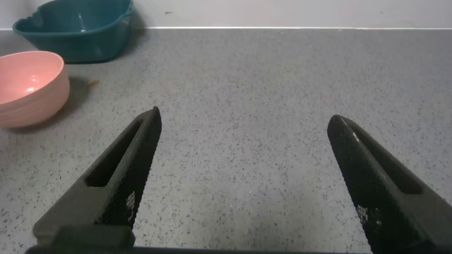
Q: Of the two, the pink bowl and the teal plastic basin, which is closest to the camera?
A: Of the pink bowl and the teal plastic basin, the shallower in depth is the pink bowl.
